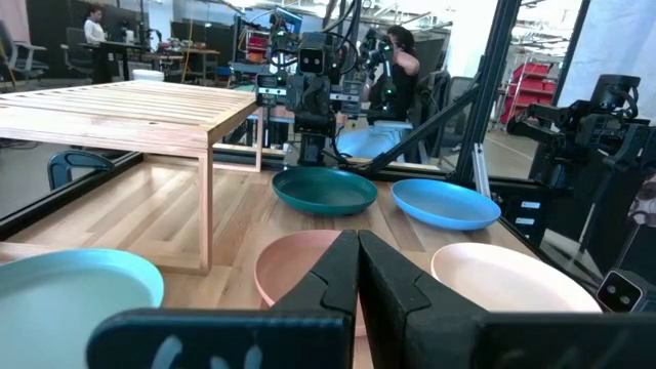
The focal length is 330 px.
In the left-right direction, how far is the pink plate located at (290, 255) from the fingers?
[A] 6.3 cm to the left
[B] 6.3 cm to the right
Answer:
[A]
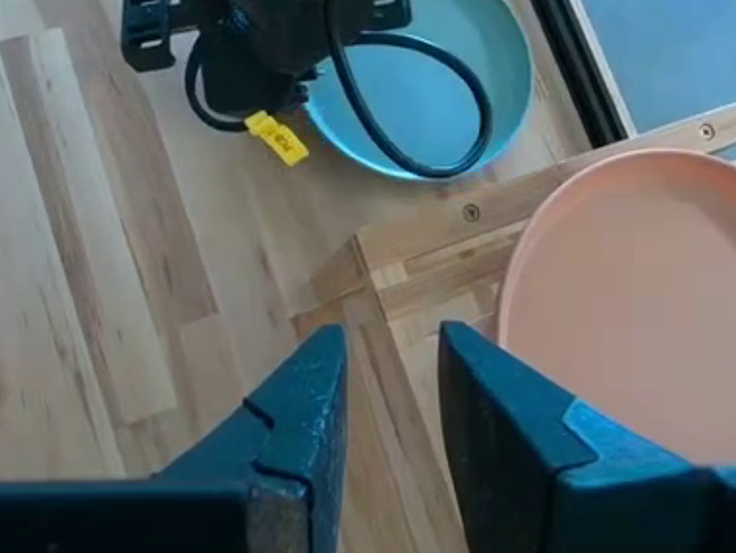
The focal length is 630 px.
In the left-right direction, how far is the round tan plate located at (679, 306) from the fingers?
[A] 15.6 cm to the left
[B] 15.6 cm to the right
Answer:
[B]
